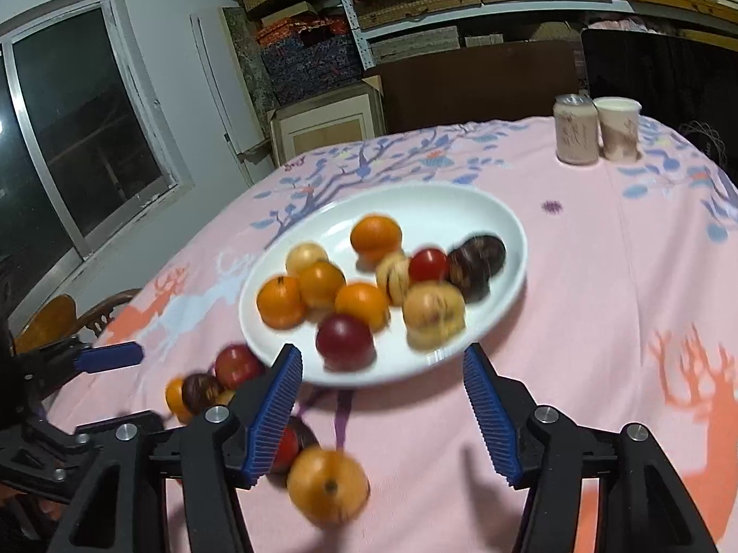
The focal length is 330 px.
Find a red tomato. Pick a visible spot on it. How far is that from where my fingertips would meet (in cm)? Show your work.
Where the fingertips would meet: pixel (386, 357), depth ≈ 12.9 cm
Red tomato: pixel (428, 264), depth ≈ 22.9 cm
Ahead = object depth - fingertip depth = 22.9 - 12.9 = 10.0 cm
Right of the fingertips ≈ 3.0 cm
Down from the fingertips ≈ -3.7 cm
Total distance = sqrt(ahead^2 + right^2 + down^2) = sqrt(10.0^2 + 3.0^2 + (-3.7)^2) = 11.1 cm
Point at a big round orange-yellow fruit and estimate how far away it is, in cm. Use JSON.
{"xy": [326, 482], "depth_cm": 14.1}
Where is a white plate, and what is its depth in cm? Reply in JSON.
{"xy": [434, 213], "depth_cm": 35.0}
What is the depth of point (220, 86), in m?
1.323
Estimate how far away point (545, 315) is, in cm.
22.1
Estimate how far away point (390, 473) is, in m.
0.164
